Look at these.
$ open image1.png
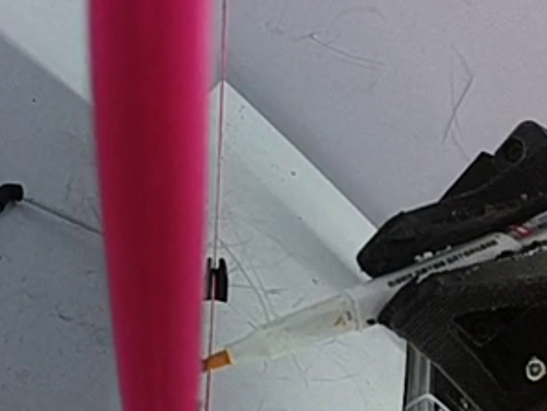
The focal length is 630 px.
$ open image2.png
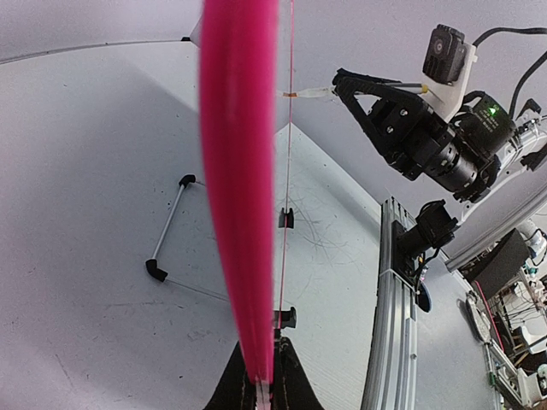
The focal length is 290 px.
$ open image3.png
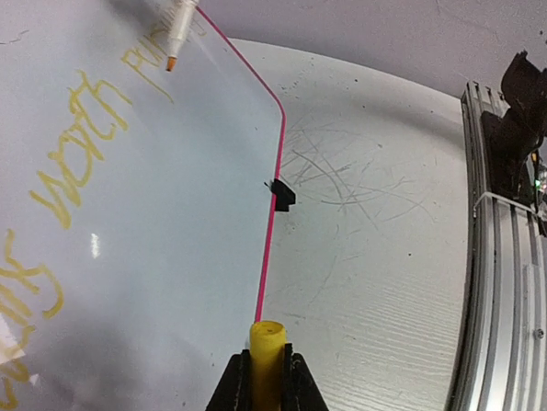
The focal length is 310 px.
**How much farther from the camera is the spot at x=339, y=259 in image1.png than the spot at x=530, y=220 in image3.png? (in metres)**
0.344 meters

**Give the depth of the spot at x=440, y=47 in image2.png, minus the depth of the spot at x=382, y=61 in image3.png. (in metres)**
-0.334 meters

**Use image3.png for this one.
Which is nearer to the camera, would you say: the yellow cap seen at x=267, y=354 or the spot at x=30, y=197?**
the yellow cap seen at x=267, y=354

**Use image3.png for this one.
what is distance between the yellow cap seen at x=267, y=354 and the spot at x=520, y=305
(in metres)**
about 0.313 meters

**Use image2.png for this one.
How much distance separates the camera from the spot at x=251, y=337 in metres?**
about 0.053 meters

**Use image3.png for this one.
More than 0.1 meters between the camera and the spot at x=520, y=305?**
yes

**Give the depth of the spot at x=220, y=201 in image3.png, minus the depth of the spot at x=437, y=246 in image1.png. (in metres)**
0.082 meters

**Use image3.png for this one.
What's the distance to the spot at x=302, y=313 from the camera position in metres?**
about 0.260 meters

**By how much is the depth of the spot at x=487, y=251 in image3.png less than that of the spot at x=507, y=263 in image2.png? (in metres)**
0.761 meters

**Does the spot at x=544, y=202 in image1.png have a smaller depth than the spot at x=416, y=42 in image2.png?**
yes

